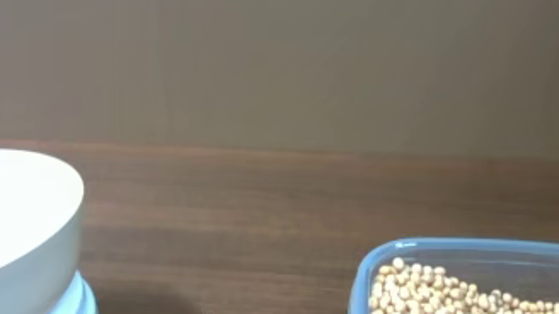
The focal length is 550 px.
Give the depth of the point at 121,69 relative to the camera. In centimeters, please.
Its depth is about 63.7 cm.

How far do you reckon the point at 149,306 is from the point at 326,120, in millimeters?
They're about 304 mm apart.

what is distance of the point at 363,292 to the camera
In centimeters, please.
Looks like 29.1 cm.

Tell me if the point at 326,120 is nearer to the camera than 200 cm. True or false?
true

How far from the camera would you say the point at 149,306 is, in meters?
I'd estimate 0.401 m.

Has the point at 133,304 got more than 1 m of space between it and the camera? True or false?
false

